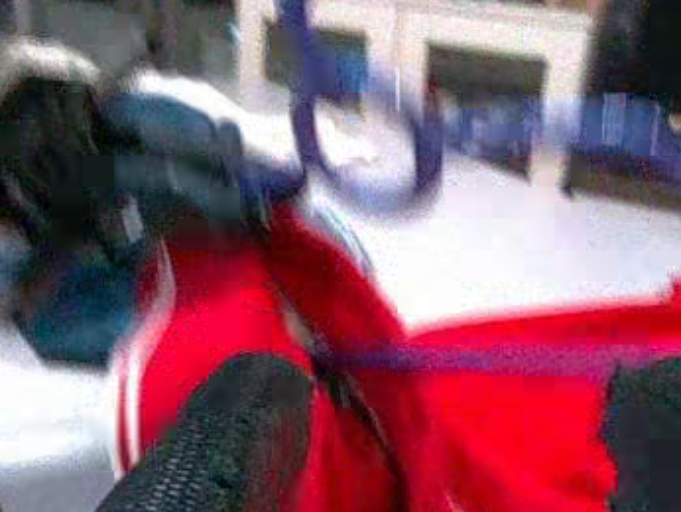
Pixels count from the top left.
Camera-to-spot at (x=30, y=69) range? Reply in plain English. It's roughly 27.7 centimetres from the lens.
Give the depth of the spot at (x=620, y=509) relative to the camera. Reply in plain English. The spot at (x=620, y=509) sits about 9.2 centimetres away.
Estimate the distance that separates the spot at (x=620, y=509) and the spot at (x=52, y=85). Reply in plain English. Looks like 24.5 centimetres.
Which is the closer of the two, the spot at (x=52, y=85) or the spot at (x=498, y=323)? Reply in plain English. That would be the spot at (x=52, y=85).
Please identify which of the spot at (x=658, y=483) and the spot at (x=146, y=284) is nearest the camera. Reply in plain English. The spot at (x=658, y=483) is nearer.
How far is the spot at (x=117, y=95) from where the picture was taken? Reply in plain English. About 29.2 centimetres.
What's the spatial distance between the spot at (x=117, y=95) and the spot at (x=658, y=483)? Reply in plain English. I'd say 25.2 centimetres.
